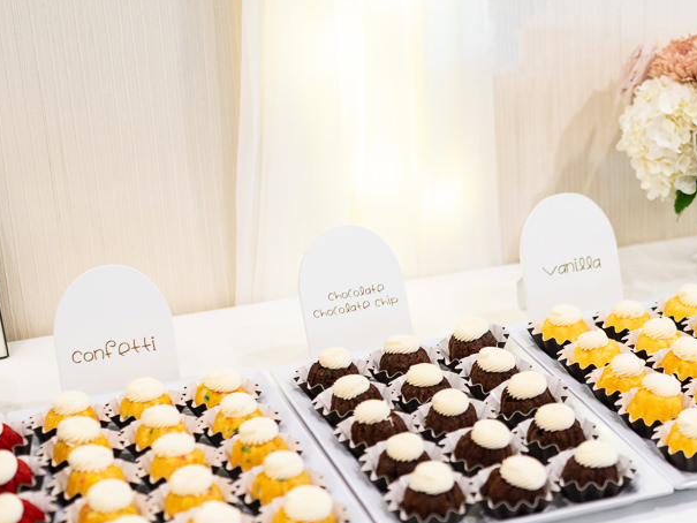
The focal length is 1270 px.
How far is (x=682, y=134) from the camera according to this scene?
59.7 inches

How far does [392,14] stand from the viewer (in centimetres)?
157

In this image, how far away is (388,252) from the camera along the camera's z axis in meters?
1.45

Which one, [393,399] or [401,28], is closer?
[393,399]

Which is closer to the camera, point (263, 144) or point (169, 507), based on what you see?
point (169, 507)

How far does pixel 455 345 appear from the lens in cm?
138

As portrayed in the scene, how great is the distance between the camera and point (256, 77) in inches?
61.1

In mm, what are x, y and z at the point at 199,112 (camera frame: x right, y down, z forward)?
(-179, -183, 1600)

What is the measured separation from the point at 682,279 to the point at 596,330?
12.3 inches

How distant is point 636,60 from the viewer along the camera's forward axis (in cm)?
162

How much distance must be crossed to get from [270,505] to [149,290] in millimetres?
369

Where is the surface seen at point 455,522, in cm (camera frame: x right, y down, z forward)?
(9, 23, 110)

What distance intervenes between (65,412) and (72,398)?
0.02 meters

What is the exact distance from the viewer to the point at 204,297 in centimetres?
169

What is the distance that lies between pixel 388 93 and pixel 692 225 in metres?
0.52

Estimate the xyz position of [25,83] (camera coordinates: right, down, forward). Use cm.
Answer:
(-37, -21, 155)

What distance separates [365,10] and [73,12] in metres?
0.34

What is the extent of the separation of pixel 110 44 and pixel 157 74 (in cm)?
6

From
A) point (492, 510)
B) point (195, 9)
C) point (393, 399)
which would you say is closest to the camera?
point (492, 510)

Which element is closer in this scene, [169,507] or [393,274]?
[169,507]

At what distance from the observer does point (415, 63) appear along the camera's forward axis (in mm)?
1598

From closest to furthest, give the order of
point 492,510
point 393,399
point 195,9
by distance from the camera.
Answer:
point 492,510 < point 393,399 < point 195,9

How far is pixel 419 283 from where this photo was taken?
5.57 ft
